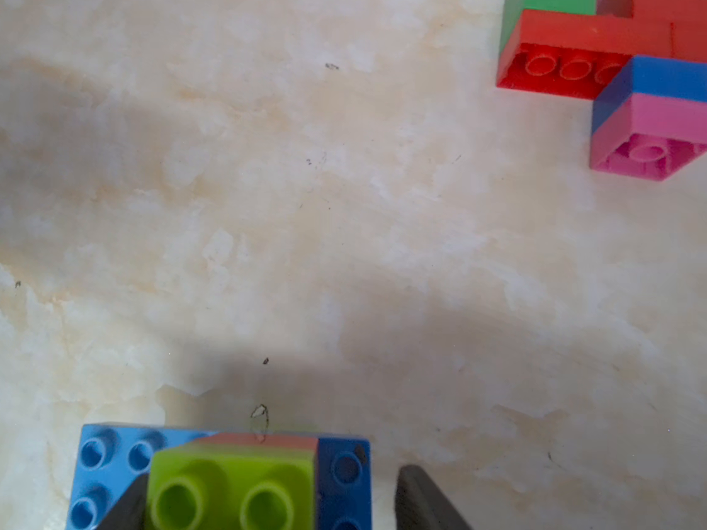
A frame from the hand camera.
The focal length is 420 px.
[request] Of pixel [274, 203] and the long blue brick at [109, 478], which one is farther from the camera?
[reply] pixel [274, 203]
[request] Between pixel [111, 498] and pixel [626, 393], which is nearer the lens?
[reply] pixel [111, 498]
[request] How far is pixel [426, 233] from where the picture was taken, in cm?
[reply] 21.8 centimeters
